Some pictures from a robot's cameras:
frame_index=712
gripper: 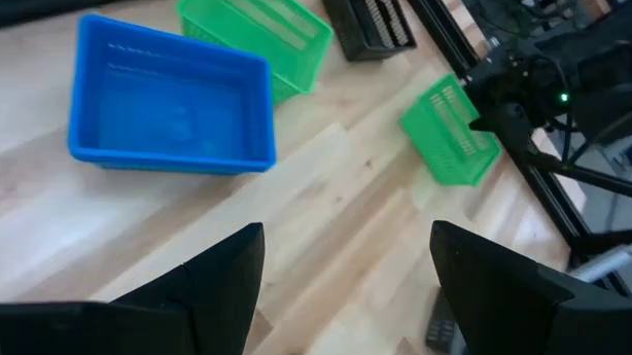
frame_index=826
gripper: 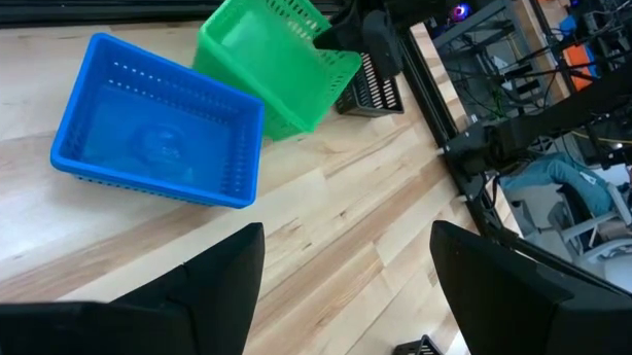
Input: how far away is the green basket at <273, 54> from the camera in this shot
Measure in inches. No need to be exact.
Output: Close to 16 inches.
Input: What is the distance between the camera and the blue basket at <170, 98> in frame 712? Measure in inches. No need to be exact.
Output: About 13 inches from the camera.
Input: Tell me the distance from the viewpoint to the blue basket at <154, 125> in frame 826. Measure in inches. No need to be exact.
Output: 13 inches, roughly.
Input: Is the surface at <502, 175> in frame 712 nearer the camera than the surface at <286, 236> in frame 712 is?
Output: No
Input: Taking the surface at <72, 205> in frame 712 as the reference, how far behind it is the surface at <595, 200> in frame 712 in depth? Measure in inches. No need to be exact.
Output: Depth difference is 83 inches.
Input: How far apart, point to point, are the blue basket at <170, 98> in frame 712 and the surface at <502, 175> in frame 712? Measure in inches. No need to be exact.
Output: I get 24 inches.
